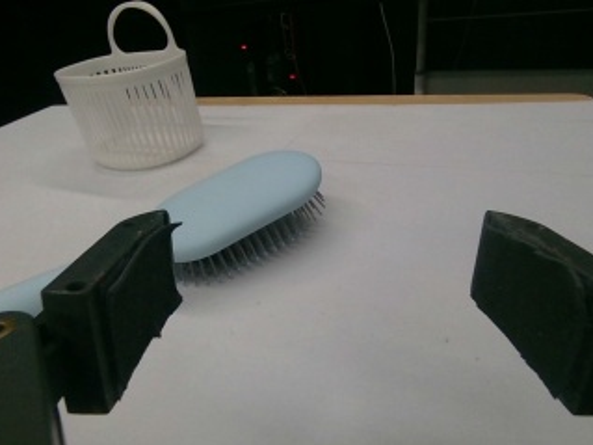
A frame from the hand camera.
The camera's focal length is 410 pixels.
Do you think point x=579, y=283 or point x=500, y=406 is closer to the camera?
point x=579, y=283
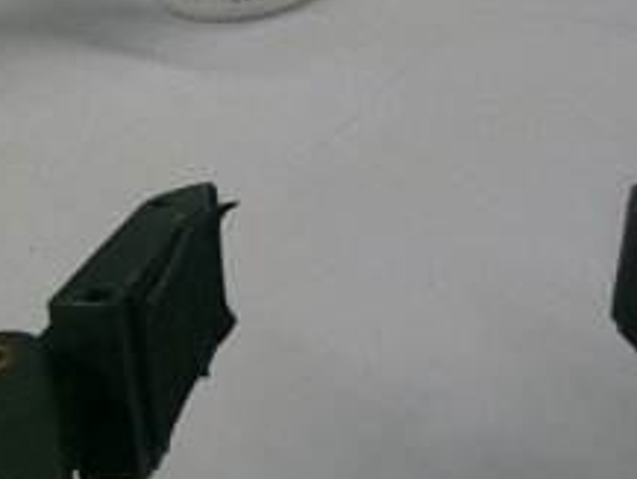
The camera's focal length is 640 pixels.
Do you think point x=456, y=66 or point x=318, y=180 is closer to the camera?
point x=318, y=180
